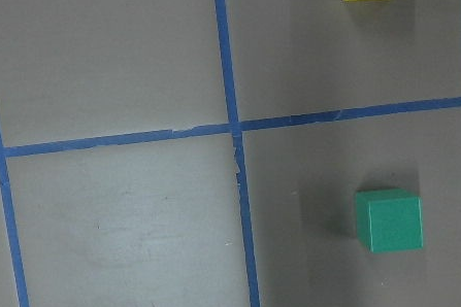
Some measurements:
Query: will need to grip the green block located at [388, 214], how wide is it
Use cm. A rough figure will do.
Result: 6 centimetres.
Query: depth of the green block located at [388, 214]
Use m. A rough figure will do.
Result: 0.44 metres.
